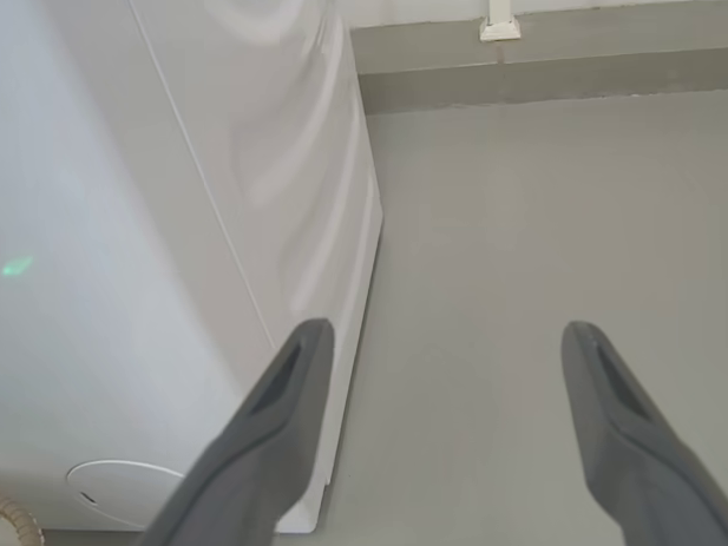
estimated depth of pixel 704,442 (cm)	45.5
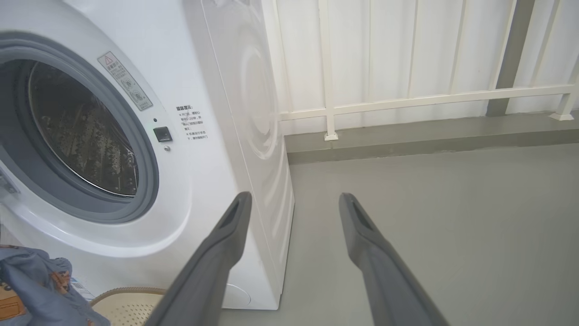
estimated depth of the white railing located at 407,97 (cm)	108.3
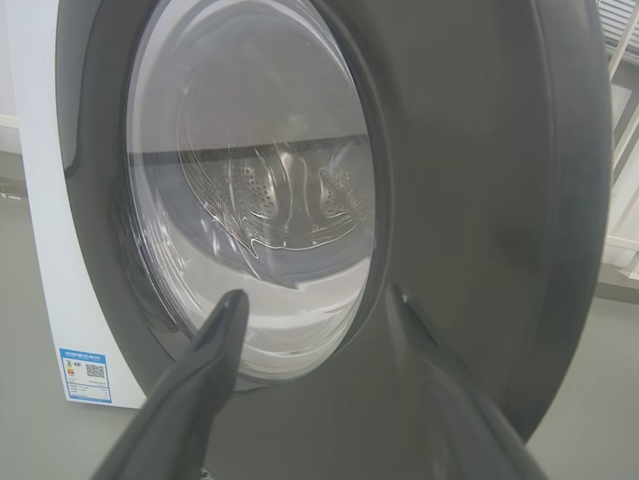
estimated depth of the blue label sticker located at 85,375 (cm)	53.6
